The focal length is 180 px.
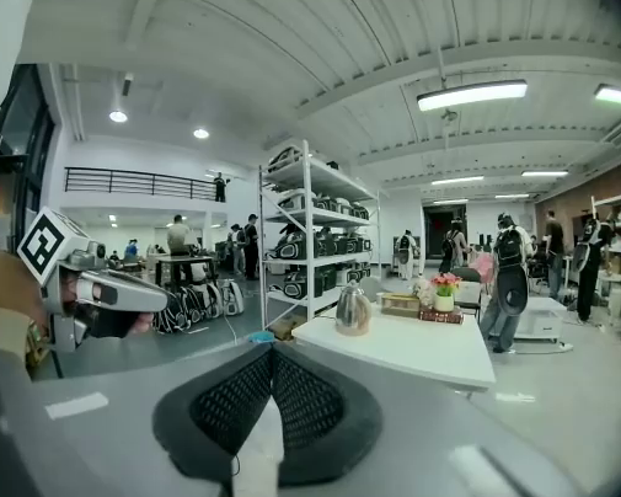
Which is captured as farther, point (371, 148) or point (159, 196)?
point (159, 196)

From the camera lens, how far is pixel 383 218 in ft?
20.690

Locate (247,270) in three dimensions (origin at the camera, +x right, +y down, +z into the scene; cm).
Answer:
(-178.6, 62.2, 509.0)

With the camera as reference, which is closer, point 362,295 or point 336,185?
point 362,295

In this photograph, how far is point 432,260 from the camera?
6.264 m

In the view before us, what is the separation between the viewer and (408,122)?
95.54 inches

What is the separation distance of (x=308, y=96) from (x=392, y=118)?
1307mm

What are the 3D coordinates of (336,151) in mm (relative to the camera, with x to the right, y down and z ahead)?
(501, -1716, 3167)

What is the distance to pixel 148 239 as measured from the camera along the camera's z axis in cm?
582.5

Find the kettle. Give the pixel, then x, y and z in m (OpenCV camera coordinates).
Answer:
[352, 308], at (0.191, 0.264, 0.817)

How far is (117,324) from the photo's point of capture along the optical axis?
0.502ft

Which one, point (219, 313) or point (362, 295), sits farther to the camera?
point (219, 313)

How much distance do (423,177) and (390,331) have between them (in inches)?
202.32

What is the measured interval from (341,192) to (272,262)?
1.473 m

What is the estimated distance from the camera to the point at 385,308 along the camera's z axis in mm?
1025

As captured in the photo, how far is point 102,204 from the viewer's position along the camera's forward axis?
360.6 centimetres

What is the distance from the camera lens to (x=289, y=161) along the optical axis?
5.202 ft

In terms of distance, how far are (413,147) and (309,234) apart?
3008 mm
